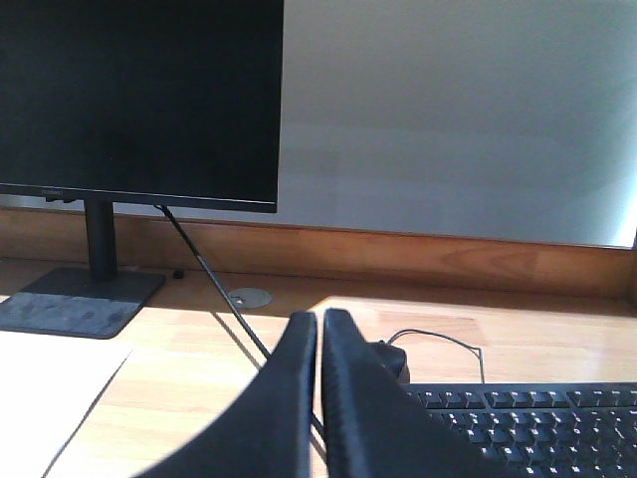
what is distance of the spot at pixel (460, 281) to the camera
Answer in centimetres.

It's about 77.7 centimetres away.

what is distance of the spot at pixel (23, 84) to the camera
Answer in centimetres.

It's about 56.4 centimetres away.

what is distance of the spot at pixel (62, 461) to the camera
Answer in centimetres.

It's about 40.4 centimetres away.

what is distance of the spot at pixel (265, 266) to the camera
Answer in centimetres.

It's about 78.9 centimetres away.

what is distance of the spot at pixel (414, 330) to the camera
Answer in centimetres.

It's about 64.7 centimetres away.

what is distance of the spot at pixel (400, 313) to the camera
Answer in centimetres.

It's about 68.9 centimetres away.

